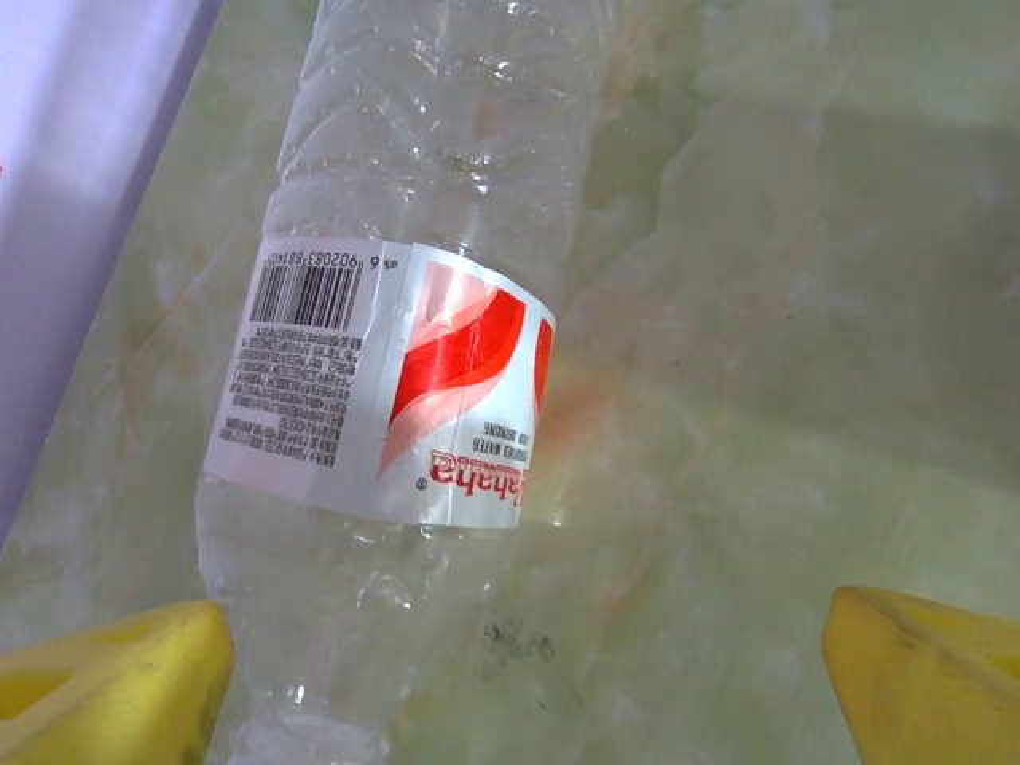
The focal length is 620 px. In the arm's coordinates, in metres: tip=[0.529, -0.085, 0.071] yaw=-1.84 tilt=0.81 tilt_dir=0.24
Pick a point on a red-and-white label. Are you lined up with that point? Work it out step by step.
Red-and-white label: pixel (407, 375)
Spot straight below the gripper: (636, 596)
Offset right in the picture ≈ -0.021 m
Offset up in the picture ≈ 0.041 m
Picture right, in the arm's axes = (cos(yaw), sin(yaw)) = (cos(-1.84), sin(-1.84)) = (-0.266, -0.964)
Picture up, in the arm's axes = (-sin(yaw), cos(yaw)) = (0.964, -0.266)
Move = offset right * picture right + offset up * picture up = -0.021 * (-0.266, -0.964) + 0.041 * (0.964, -0.266) = (0.045, 0.009) m
Goal = tip + move = (0.529, -0.085) + (0.045, 0.009) = (0.574, -0.076) m
Distance to move = sqrt(0.045^2 + 0.009^2) = 0.046 m
Lined up (within 0.02 m)? 0.046 >= 0.02, so no
